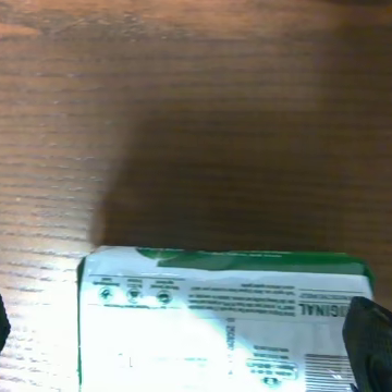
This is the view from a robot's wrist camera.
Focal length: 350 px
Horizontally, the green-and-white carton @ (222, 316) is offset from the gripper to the right.
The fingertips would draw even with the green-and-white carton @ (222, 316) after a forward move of 7 mm.
